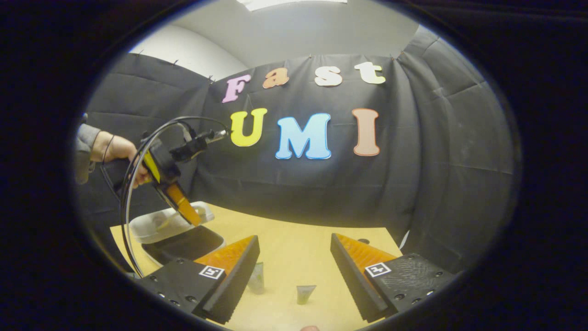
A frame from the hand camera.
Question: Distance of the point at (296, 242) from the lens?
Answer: about 52.0 cm

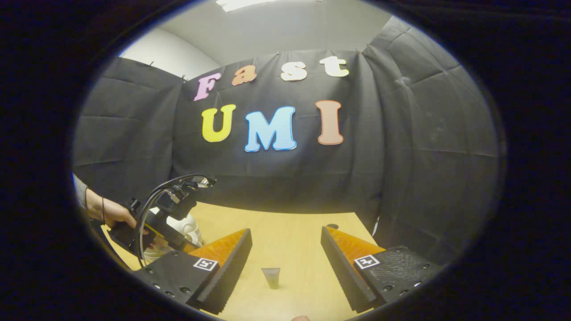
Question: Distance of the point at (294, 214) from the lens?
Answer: about 67.2 cm

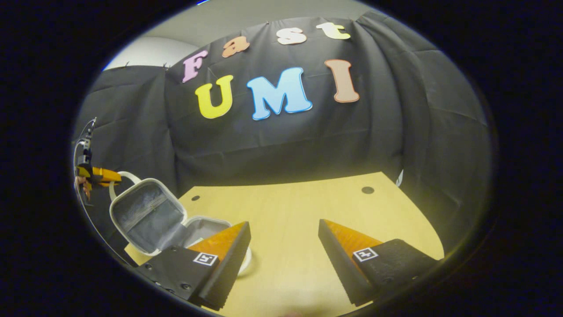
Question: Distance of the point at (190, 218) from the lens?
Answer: about 40.4 cm

